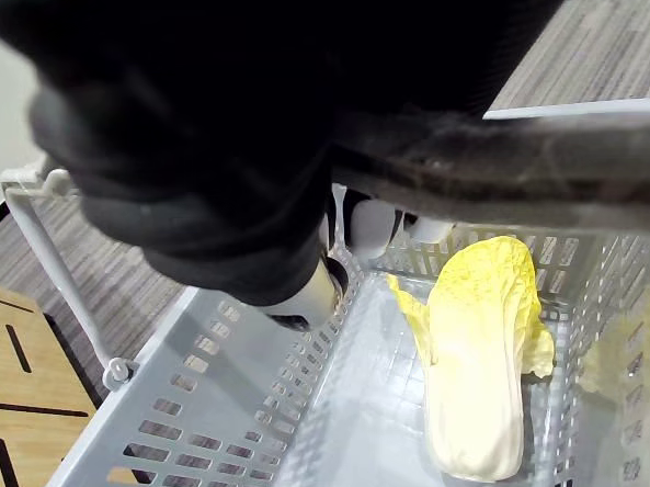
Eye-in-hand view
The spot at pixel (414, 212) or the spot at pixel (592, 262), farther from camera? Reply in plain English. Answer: The spot at pixel (592, 262) is further.
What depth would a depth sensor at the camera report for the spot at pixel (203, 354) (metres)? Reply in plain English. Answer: Close to 0.208 m.
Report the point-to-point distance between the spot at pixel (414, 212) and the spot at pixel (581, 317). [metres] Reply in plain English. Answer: The distance is about 0.263 m.
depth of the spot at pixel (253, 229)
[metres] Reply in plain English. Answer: Maybe 0.060 m.
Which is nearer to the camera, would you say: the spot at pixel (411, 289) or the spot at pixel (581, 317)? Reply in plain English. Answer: Should be the spot at pixel (581, 317).
